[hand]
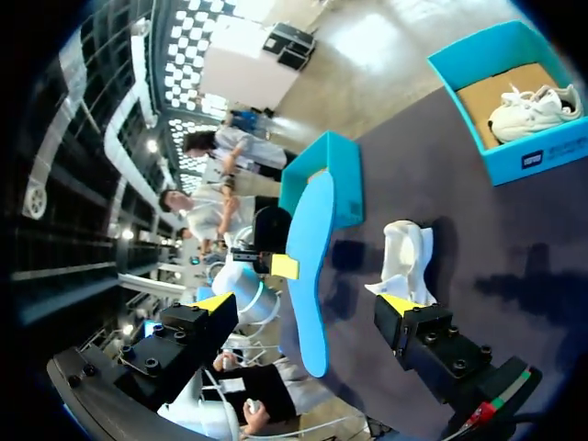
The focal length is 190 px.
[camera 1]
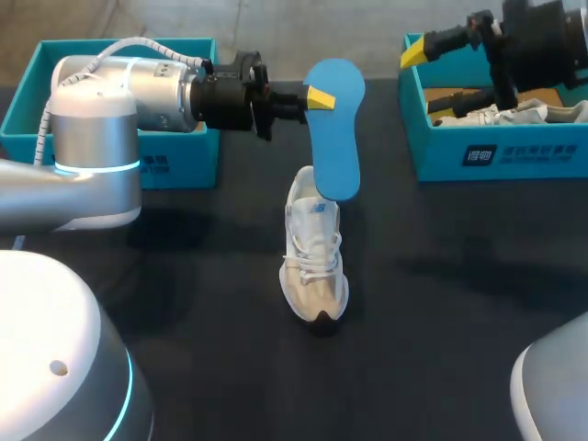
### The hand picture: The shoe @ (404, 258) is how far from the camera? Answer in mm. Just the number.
406

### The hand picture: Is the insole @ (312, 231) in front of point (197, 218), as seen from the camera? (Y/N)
Y

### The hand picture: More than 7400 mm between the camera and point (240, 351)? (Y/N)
N

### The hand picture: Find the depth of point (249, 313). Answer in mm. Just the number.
433

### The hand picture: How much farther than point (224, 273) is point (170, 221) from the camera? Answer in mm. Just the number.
5608

